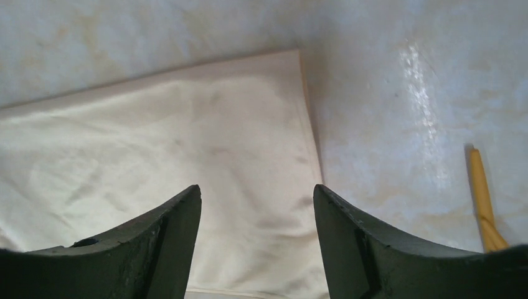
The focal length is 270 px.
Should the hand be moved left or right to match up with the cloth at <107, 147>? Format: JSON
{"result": "left"}
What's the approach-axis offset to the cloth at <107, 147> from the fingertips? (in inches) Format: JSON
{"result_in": 3.9}
